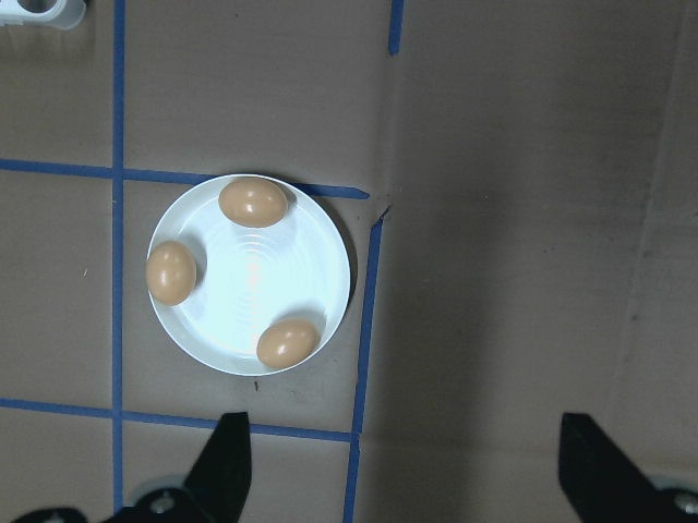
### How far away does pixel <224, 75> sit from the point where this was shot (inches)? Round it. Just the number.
17

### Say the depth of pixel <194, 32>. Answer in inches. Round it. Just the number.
17

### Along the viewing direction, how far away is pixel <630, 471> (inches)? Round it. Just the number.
4

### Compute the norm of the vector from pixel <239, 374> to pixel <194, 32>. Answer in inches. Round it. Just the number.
12

